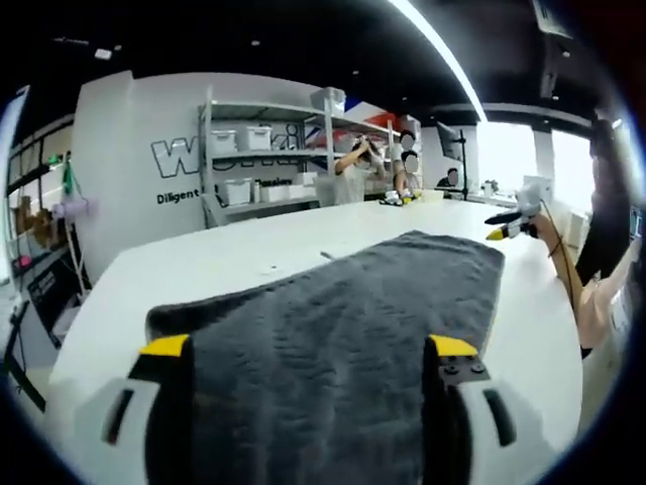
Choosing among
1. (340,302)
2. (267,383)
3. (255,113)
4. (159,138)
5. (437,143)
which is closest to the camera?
(267,383)

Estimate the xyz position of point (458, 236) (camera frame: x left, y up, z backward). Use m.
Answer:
(-0.457, 0.017, -0.569)

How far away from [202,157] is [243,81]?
124.6cm

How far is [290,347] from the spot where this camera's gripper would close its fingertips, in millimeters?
110

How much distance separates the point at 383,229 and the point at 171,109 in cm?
263.3

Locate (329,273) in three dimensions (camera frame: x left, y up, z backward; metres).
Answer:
(-0.024, -0.056, -0.381)

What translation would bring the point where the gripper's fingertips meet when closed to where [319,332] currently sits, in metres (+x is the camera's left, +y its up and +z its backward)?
(-0.006, -0.056, -0.108)

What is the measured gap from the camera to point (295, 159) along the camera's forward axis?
9.616 feet

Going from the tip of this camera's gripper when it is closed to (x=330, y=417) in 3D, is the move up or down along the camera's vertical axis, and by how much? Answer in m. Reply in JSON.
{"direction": "down", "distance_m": 0.089}

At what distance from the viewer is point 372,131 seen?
11.216 feet

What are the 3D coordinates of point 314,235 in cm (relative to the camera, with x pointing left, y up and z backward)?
(0.6, 2.0, -65.9)

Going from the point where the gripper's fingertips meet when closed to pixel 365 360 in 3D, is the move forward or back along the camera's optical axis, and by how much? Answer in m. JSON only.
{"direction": "forward", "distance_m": 0.062}

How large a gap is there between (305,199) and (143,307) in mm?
2224

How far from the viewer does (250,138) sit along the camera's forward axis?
181.7 centimetres

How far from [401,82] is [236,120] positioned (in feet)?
10.088

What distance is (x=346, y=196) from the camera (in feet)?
5.597

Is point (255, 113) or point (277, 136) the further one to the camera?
point (277, 136)

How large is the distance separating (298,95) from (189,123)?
5.634 ft

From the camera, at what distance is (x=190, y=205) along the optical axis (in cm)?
213.9

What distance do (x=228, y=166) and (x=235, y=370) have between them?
103.27 inches

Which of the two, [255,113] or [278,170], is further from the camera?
[278,170]

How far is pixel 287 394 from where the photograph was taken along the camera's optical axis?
0.149 m

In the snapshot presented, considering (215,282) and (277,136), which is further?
(277,136)

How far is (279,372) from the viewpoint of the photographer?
0.573 ft

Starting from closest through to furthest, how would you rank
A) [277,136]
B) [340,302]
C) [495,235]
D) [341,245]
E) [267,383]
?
[267,383] → [340,302] → [495,235] → [341,245] → [277,136]

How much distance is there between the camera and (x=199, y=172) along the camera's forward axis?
2.121 meters

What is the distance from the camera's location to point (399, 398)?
0.135 metres
